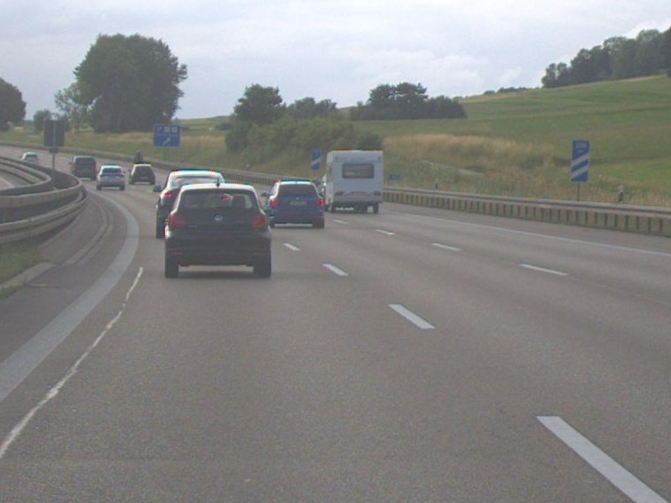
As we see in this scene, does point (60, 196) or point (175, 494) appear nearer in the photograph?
point (175, 494)

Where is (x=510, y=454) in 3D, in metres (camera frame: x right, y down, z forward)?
(0.96, 1.11, 16.79)

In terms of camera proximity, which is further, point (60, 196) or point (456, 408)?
point (60, 196)

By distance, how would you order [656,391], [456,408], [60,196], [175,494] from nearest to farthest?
[175,494] < [456,408] < [656,391] < [60,196]

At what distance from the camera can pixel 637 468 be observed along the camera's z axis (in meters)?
15.8

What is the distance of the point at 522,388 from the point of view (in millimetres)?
22058

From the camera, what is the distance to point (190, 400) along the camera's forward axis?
800 inches

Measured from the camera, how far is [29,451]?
16757mm

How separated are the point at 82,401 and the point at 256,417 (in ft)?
4.93

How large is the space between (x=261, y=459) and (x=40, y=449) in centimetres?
131

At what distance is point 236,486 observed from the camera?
49.2ft

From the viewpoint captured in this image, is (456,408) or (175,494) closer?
(175,494)

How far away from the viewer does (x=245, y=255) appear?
4503cm

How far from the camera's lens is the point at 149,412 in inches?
760

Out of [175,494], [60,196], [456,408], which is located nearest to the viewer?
[175,494]

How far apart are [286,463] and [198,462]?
469 mm

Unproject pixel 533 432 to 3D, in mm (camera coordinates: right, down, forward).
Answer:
(1189, 1079, 18253)

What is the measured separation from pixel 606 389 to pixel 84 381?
12.5ft

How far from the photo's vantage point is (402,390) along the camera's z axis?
70.7 ft

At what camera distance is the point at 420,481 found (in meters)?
15.2

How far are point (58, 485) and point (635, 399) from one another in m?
6.64

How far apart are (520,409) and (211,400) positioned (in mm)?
2068

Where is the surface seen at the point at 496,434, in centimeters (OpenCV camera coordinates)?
(95, 107, 1796)
